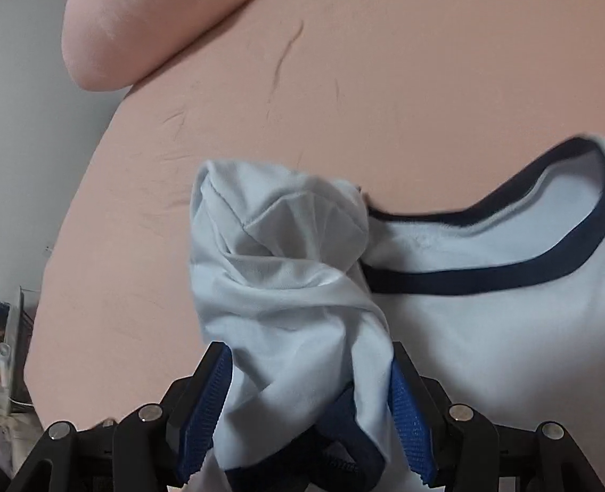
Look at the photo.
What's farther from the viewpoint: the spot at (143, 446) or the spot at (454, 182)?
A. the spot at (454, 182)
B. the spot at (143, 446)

A. the spot at (454, 182)

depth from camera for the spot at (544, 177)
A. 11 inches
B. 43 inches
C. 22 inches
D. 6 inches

D. 6 inches

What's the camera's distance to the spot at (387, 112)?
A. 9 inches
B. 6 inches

A. 9 inches

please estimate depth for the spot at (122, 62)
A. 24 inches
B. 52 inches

A. 24 inches

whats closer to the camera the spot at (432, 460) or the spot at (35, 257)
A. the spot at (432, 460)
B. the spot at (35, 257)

A. the spot at (432, 460)

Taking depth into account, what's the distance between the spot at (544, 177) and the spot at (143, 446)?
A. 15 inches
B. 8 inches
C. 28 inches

B. 8 inches

